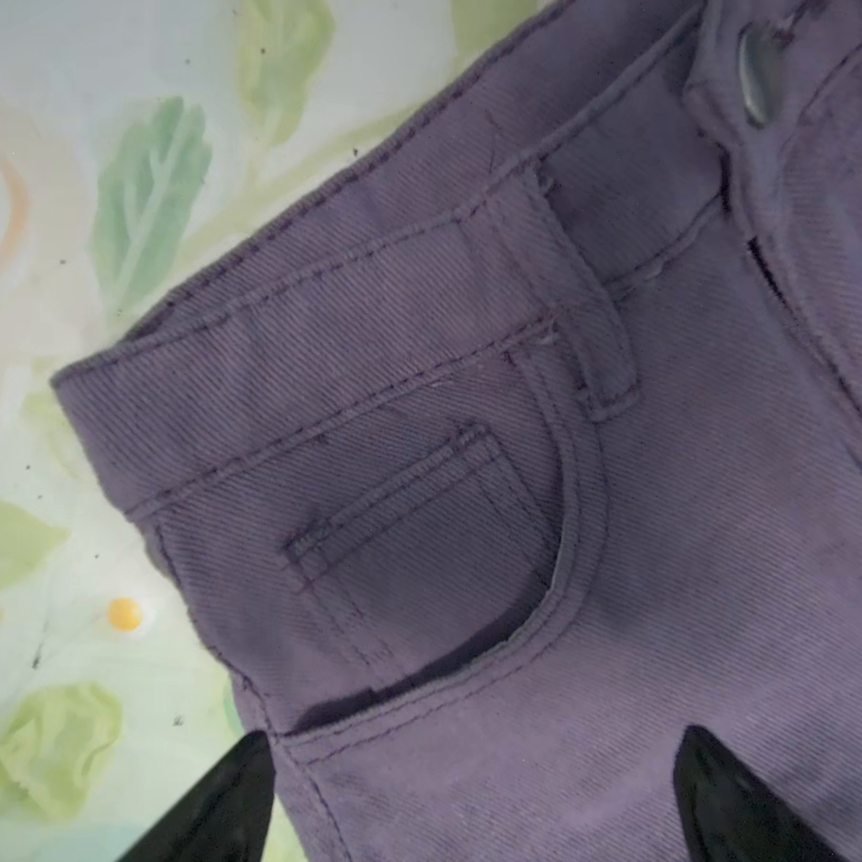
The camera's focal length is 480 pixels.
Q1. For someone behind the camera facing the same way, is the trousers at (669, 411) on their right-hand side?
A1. yes

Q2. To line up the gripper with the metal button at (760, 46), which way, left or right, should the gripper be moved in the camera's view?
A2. right

